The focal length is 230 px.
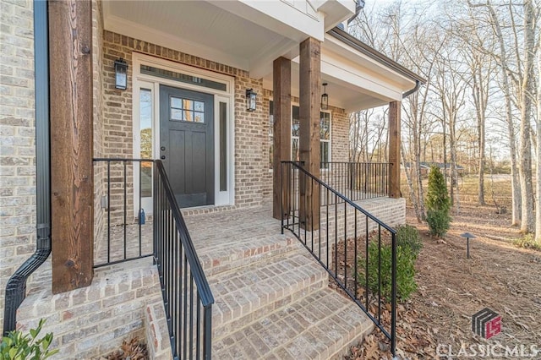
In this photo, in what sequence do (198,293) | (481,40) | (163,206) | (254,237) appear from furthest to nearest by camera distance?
(481,40)
(254,237)
(163,206)
(198,293)

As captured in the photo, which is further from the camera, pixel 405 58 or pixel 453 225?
pixel 405 58

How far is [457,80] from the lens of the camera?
9.47m

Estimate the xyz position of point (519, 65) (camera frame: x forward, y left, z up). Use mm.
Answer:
(6086, -6604, 3038)

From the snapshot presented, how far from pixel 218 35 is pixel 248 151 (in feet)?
6.42

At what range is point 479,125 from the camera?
964 centimetres

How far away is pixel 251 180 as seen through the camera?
4547mm

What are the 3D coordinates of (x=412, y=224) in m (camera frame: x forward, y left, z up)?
(6.82, -4.23, -1.32)

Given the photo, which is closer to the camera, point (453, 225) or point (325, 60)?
point (325, 60)

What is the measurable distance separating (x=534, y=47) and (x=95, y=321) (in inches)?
371

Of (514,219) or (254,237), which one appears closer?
(254,237)

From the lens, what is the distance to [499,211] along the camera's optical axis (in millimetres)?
9055

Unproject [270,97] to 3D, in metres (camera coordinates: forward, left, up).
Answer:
(5.29, -0.01, 1.90)

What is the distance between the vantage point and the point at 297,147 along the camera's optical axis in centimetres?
605

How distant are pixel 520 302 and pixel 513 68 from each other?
7594mm

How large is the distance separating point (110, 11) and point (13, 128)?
2.09 meters

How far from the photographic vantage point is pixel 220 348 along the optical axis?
1628mm

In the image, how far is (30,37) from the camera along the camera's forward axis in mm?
1672

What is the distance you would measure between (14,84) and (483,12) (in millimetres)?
9984

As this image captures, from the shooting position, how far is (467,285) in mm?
3174

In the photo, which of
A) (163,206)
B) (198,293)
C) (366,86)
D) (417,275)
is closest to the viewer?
(198,293)

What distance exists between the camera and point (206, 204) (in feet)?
13.4

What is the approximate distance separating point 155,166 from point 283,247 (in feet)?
5.37
